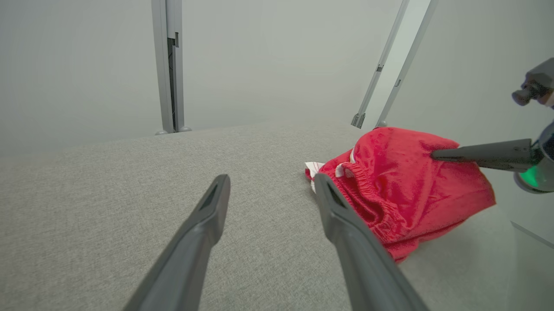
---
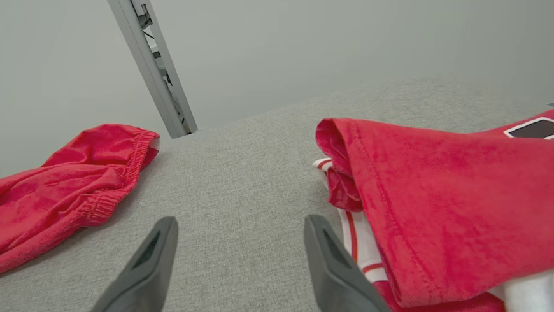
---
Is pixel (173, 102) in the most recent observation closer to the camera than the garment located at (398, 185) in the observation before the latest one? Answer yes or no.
no
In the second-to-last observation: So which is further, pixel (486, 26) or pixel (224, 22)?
pixel (486, 26)
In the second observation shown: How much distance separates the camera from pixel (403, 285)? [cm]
14.0
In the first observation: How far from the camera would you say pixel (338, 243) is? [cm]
7.6
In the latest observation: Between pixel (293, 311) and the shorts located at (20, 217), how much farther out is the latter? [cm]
8.6
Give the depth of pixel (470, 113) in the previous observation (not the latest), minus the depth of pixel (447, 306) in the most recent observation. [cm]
60.3
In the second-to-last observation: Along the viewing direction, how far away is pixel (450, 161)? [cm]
22.3
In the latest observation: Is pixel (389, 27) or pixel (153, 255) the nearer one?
pixel (153, 255)
